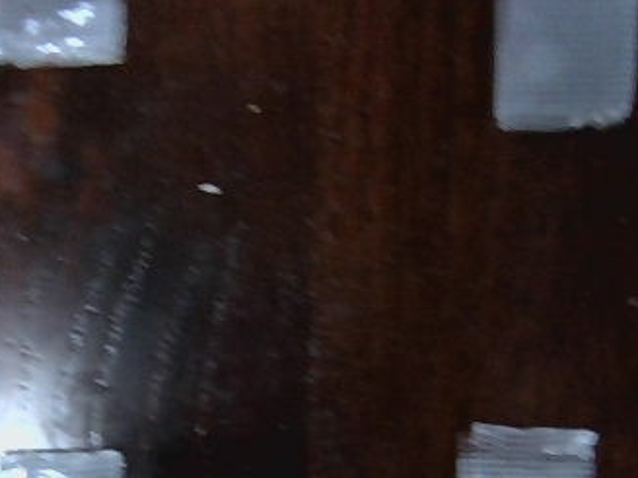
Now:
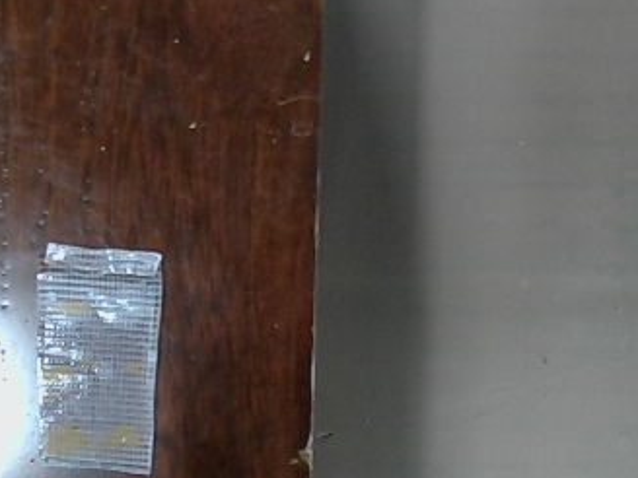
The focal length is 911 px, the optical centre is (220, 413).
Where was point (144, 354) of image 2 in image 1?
out of view
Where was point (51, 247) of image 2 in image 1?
[477, 427]
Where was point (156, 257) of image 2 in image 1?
[588, 436]
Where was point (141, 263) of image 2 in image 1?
[573, 443]
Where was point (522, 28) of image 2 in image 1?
out of view
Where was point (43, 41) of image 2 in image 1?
[482, 221]
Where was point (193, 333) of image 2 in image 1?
out of view
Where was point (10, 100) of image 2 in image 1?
[443, 281]
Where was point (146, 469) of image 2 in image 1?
out of view
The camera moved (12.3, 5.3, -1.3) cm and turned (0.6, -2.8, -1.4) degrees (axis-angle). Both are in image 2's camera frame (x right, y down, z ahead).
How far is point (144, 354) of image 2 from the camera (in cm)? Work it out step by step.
Same point in image 1: out of view, so can't triangulate
Estimated depth ≈ 24.7 cm
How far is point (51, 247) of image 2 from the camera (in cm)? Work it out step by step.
Same point in image 1: (477, 427)
Lens distortion: small
Corrected for the turn = (477, 427) rotated by (-0.6, 2.8, 1.4) degrees = (525, 444)
Shift in x = 525 - 51 = 474 px
Pixels from centre = 525 - 220 = 305 px
Depth = (focal length · move right - pixels from centre · move ahead) / shift = (911 · 12.3 - 305 · (-1.3)) / 474 = (11205.3 - (-396.5)) / 474 = 11601.8 / 474 = 24.5 cm
